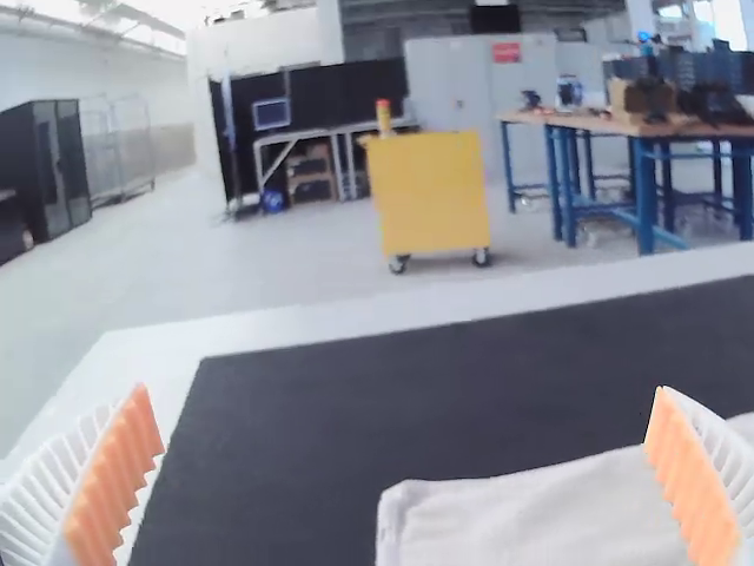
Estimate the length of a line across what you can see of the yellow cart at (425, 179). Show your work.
Actual size ≈ 70.2 cm
Endpoints: (420, 133), (434, 252)
Size in pixels = √((434 - 420)² + (252 - 133)²) = 120 px
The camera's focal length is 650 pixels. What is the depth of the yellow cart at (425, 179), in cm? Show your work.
Depth = focal length × actual size / size in pixels = 650 × 70.2 / 120 = 380.2 cm
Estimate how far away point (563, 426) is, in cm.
60.4
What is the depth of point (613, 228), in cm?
446.1
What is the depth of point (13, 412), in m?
2.435
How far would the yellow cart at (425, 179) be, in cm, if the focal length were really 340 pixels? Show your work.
Depth = focal length × actual size / size in pixels = 340 × 70.2 / 120 = 198.9 cm
